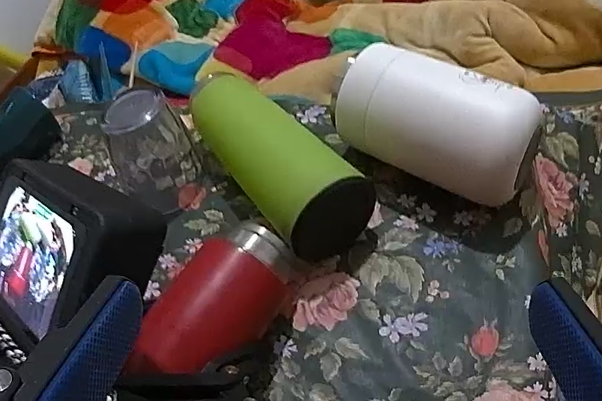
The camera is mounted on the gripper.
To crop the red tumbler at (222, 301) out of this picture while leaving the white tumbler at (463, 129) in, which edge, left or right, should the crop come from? left
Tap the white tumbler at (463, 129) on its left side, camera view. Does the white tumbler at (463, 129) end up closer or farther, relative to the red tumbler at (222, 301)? farther
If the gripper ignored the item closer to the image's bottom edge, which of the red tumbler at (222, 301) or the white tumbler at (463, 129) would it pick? the white tumbler
